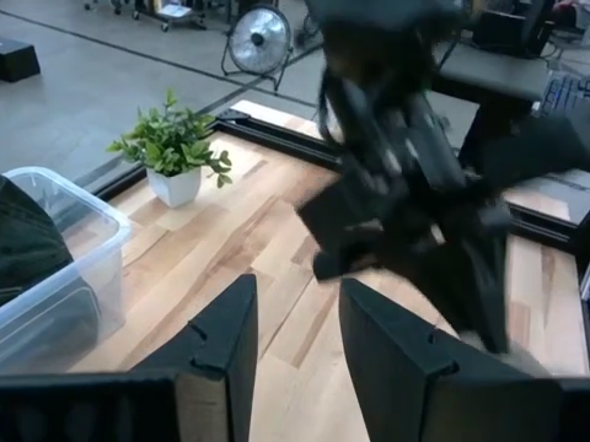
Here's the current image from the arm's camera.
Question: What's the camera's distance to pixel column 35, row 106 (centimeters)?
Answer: 264.0

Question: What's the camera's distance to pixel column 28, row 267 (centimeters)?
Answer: 42.9

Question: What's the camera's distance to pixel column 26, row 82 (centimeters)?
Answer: 287.8

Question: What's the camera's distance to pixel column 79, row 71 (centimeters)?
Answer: 316.9

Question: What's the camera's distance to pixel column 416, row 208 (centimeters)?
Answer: 23.5

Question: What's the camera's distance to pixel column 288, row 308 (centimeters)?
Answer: 53.6

